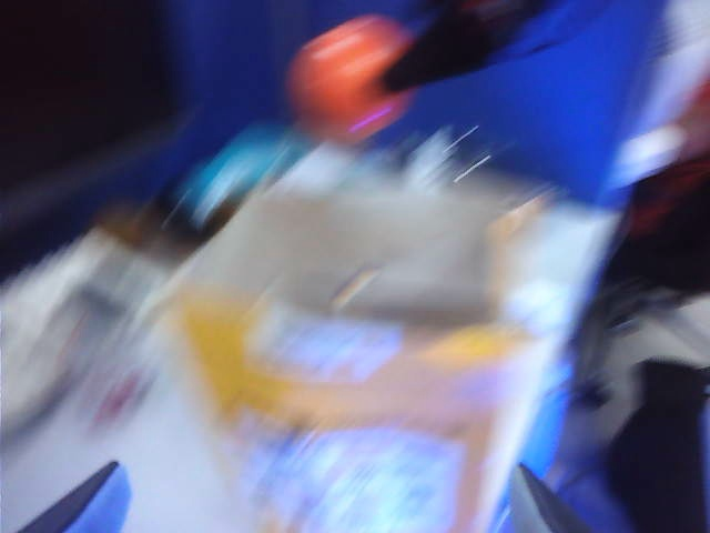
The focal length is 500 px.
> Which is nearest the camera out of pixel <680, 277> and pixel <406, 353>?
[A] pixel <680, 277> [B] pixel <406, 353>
B
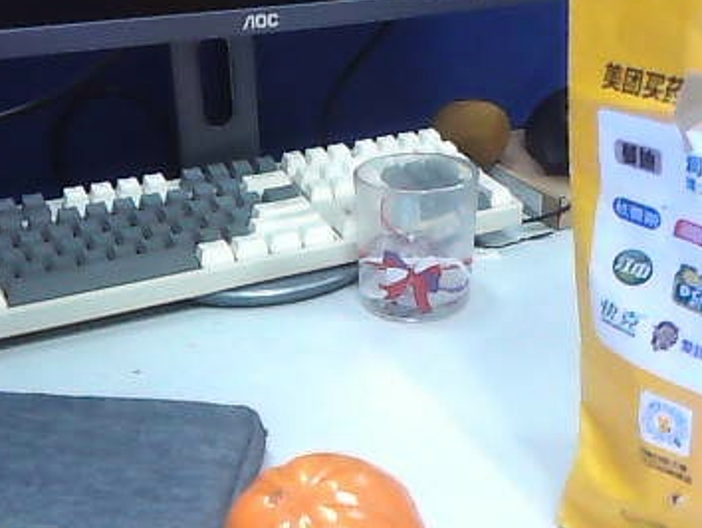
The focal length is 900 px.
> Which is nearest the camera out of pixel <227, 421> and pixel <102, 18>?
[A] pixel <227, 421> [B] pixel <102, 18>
A
